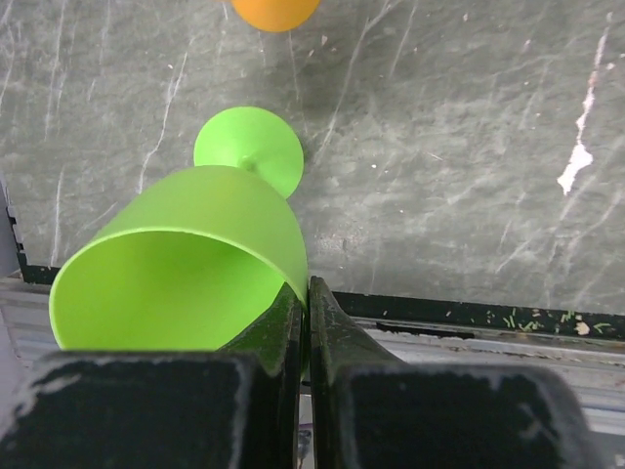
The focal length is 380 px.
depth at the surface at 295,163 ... 0.262 m.
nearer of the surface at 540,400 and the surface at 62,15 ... The surface at 540,400.
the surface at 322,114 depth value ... 0.302 m.
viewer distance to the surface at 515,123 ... 0.283 m.
